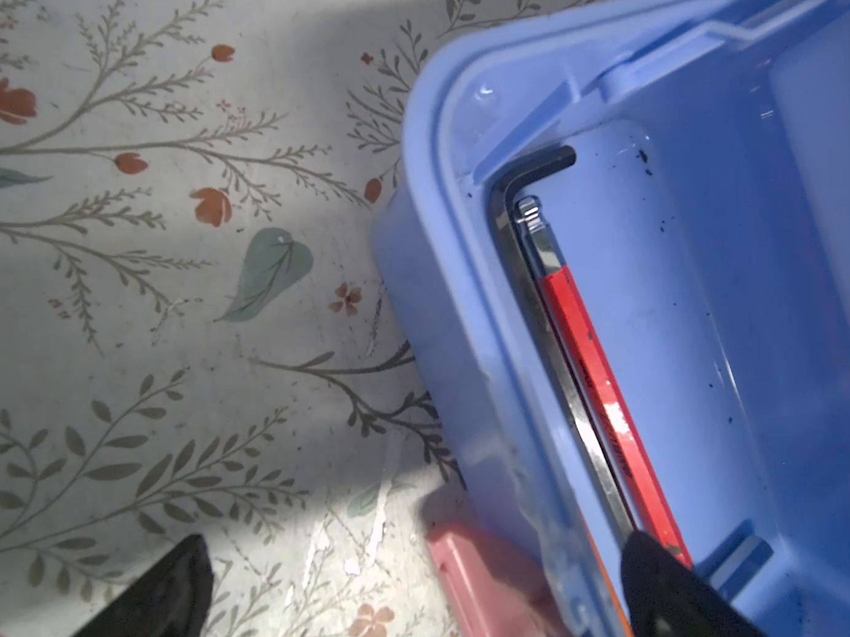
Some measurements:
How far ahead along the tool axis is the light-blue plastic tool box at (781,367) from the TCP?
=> 87 millimetres.
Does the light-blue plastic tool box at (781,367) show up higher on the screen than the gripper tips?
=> Yes.
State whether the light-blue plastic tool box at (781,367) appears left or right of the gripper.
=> Right.
